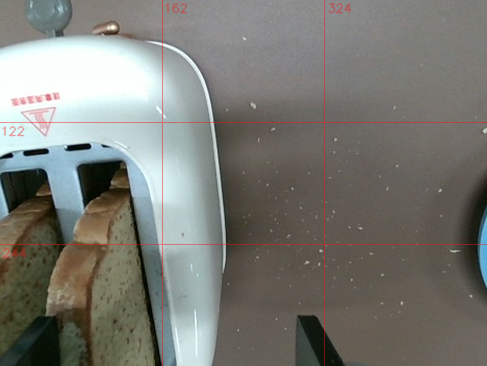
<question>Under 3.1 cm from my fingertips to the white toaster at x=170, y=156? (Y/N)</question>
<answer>N</answer>
